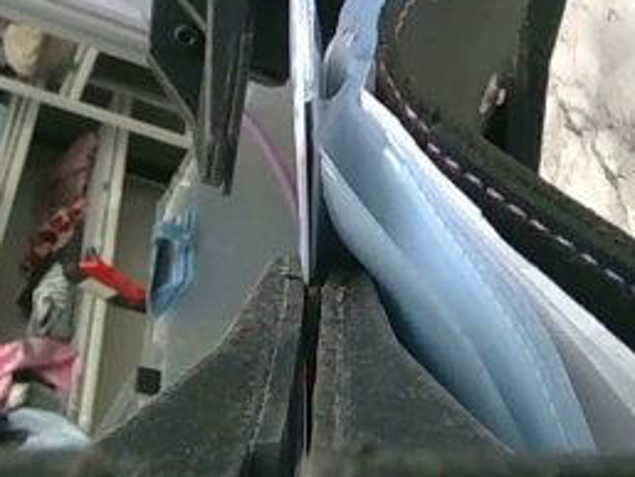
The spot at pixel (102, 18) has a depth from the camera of 95 centimeters.
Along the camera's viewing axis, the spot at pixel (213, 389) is 10 centimeters out.
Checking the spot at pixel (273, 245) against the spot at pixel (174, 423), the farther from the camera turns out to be the spot at pixel (273, 245).
